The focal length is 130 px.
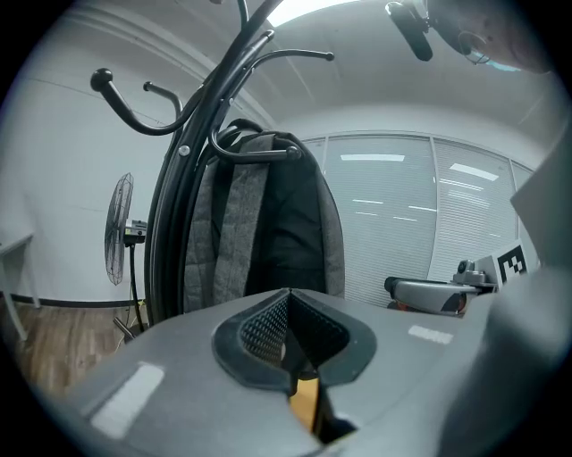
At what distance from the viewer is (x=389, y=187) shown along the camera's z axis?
3.266ft

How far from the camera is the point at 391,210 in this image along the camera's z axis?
3.194ft

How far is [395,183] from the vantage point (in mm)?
968

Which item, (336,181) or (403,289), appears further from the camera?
(336,181)

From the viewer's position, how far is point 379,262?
97.4 centimetres

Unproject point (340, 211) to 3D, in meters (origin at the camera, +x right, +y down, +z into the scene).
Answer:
(0.492, -0.147, 1.200)

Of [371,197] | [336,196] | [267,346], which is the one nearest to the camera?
[267,346]

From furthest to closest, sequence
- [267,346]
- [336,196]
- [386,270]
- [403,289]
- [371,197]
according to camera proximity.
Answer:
[336,196], [371,197], [386,270], [403,289], [267,346]

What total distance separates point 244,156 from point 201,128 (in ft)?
0.206

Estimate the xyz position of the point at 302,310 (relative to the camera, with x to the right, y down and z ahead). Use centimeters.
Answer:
(1.1, 5.9, 8.7)

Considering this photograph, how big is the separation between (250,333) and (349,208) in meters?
1.265

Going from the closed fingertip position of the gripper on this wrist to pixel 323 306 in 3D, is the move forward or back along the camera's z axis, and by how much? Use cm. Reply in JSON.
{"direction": "back", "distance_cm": 3.1}

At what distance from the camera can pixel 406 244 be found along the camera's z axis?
0.881 meters

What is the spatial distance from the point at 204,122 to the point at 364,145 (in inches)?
59.80

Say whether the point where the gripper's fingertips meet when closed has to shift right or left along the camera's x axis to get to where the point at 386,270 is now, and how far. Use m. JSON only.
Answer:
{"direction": "right", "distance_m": 0.810}

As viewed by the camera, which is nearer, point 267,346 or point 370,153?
point 267,346

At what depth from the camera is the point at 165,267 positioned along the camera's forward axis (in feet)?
0.387

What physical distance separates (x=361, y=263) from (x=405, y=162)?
3.320ft

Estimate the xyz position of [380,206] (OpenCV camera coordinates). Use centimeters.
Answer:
(80.4, -17.5, 102.3)

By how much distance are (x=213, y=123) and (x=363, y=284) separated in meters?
1.308

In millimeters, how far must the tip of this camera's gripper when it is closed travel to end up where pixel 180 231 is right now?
143

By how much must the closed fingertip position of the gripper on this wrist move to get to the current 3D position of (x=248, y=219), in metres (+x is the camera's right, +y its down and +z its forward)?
(-0.057, -0.063, 0.059)

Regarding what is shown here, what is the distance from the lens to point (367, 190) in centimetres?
109.2

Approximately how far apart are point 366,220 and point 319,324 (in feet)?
3.973

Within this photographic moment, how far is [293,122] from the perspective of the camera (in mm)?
1603

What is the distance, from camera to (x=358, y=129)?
1153 millimetres

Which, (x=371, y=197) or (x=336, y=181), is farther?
(x=336, y=181)
